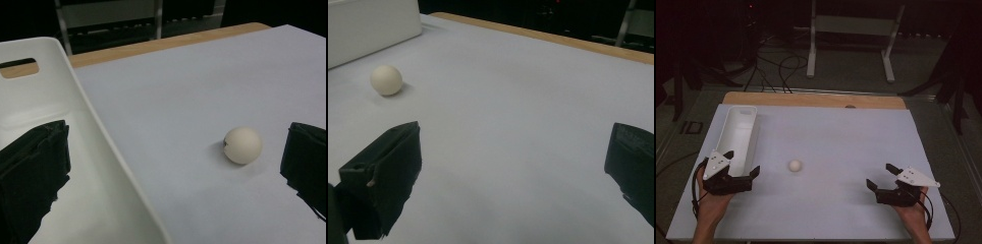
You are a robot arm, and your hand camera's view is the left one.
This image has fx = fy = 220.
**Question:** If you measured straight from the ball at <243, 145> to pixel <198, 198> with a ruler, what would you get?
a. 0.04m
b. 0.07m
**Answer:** b.

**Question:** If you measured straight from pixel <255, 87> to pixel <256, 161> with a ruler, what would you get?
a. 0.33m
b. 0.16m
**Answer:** b.

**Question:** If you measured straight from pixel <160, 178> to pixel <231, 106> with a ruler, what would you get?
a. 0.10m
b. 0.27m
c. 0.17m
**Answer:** c.

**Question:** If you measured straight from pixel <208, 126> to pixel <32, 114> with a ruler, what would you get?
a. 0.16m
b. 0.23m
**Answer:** b.

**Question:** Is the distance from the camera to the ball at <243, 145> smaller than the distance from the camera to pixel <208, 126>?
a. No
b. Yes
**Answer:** b.

